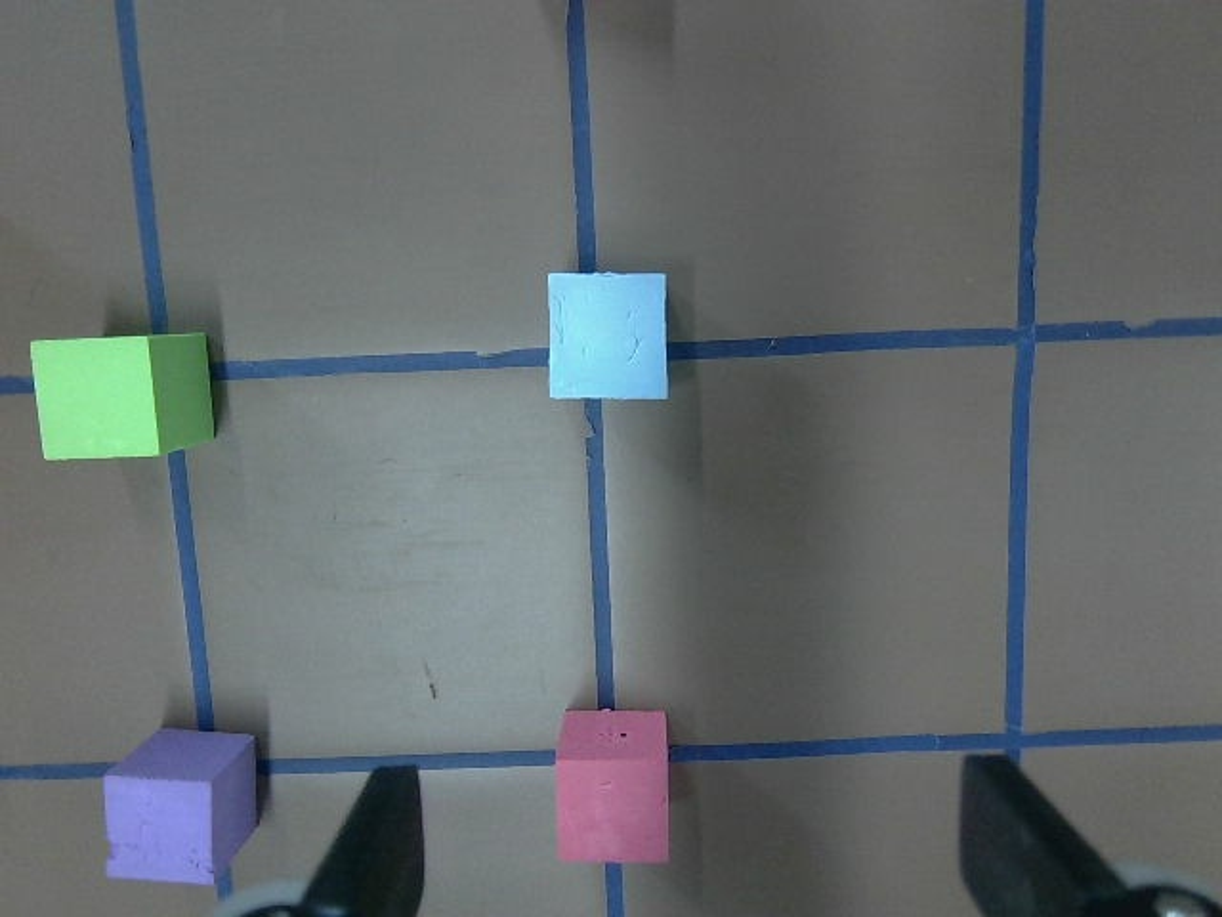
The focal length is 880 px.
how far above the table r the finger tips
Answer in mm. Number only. 350
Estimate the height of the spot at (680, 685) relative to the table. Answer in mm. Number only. 0
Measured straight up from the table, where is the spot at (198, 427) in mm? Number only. 20
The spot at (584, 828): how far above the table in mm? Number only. 50
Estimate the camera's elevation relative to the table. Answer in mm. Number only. 499
